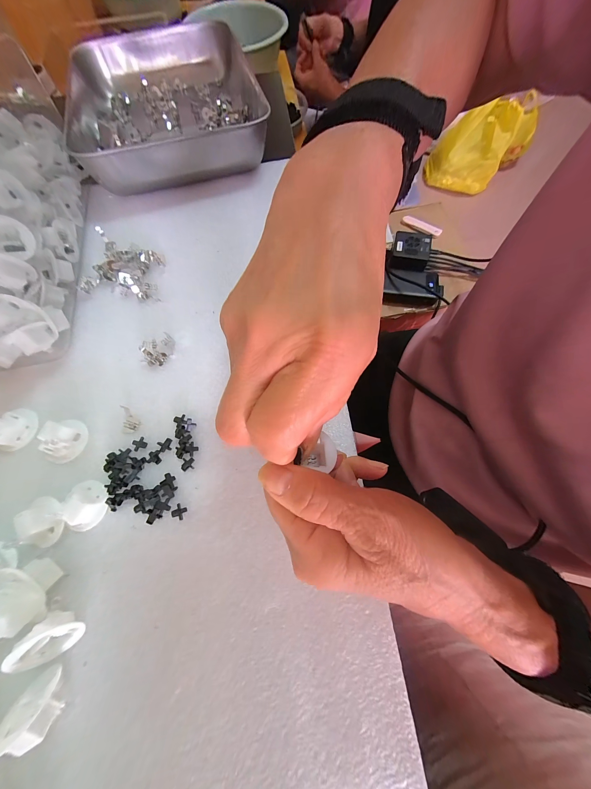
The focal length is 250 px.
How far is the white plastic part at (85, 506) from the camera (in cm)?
17.2
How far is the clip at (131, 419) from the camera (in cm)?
19.5
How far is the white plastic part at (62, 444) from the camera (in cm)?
18.6
